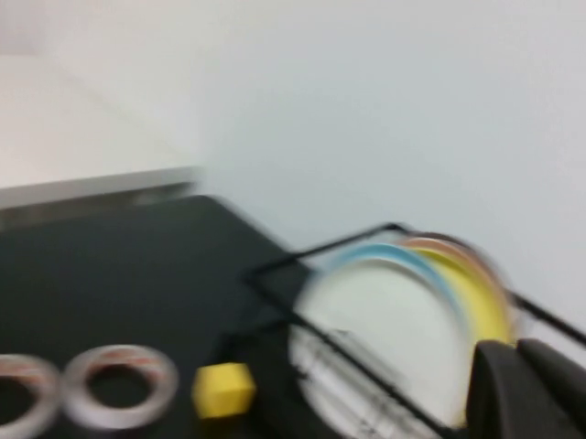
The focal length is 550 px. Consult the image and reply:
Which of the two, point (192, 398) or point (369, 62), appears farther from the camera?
point (369, 62)

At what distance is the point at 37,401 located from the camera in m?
0.492

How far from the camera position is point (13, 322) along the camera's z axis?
56.2 cm

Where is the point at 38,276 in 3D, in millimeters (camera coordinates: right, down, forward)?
(-282, 51, 626)

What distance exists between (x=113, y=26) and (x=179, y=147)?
26.2 centimetres

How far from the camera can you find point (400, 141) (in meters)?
0.724

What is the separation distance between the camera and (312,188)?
0.832m

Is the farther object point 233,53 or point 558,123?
point 233,53

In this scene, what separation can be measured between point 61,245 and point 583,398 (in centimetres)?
67.6

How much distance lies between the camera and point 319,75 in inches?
30.67

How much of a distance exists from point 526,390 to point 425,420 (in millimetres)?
367

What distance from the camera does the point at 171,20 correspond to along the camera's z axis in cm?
93.8

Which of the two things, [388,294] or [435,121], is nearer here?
[388,294]

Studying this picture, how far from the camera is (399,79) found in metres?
0.704

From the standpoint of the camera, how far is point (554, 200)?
24.51 inches

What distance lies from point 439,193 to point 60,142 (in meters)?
0.592

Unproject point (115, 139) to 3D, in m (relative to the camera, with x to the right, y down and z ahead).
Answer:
(-0.300, -0.158, 0.956)

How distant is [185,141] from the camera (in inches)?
38.78

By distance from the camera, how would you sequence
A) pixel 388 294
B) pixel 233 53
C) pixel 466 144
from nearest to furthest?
pixel 388 294, pixel 466 144, pixel 233 53

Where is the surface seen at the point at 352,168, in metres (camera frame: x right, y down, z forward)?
(0.087, -0.088, 0.779)

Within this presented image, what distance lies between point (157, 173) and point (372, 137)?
368 millimetres

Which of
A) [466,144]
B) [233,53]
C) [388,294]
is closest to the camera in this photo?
[388,294]

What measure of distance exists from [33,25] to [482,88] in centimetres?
97.3
